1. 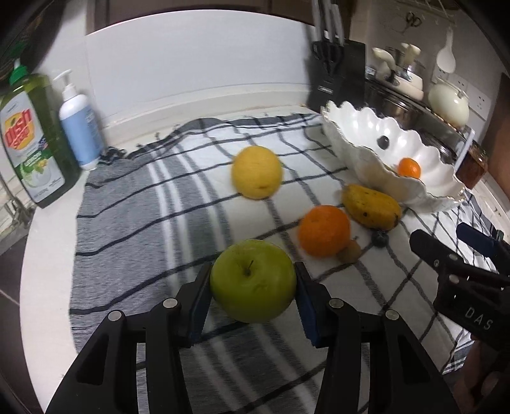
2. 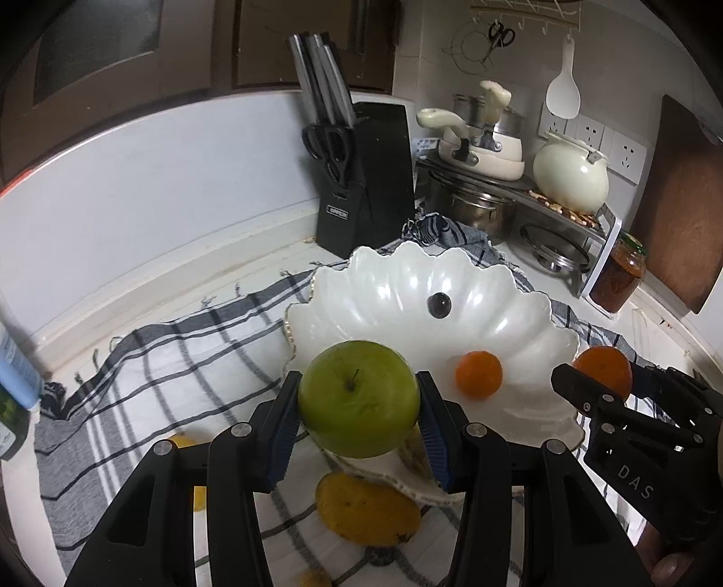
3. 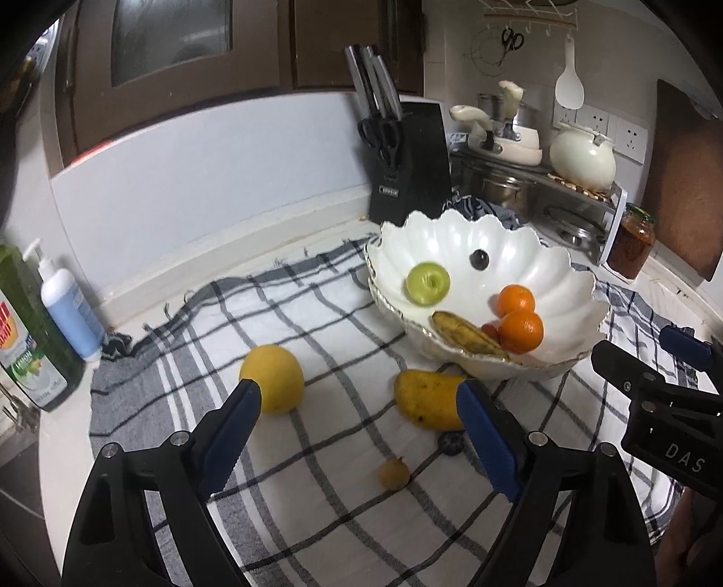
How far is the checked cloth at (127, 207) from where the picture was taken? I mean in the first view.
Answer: About 199 mm
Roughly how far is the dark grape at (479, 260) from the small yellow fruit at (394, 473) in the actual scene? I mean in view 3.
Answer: About 301 mm
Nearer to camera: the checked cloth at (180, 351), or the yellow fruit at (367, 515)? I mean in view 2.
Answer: The yellow fruit
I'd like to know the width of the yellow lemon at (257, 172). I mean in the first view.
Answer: About 54 mm
